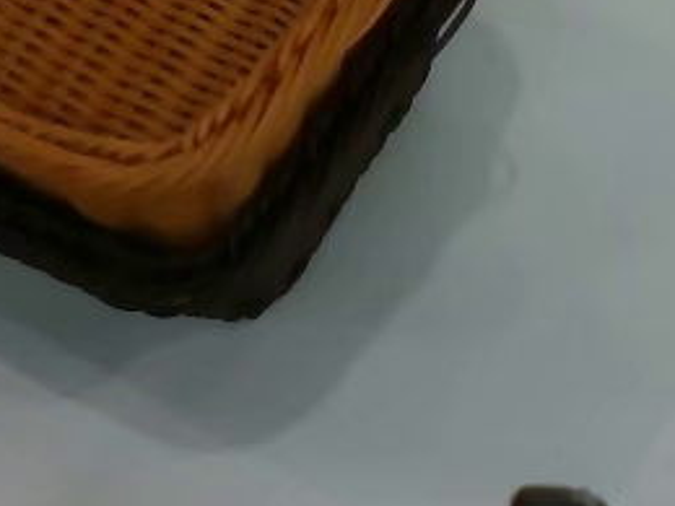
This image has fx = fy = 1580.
front-most of point column 216, row 260, point column 162, row 84 = point column 216, row 260
depth reading for point column 613, row 361 = 0.519 m
point column 216, row 260 to point column 227, row 242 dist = 0.006 m
point column 528, row 146 z-depth = 0.565 m
estimated depth of point column 227, row 242 = 0.441 m
distance camera to point column 393, row 89 = 0.474 m
estimated depth of point column 530, row 3 = 0.598 m
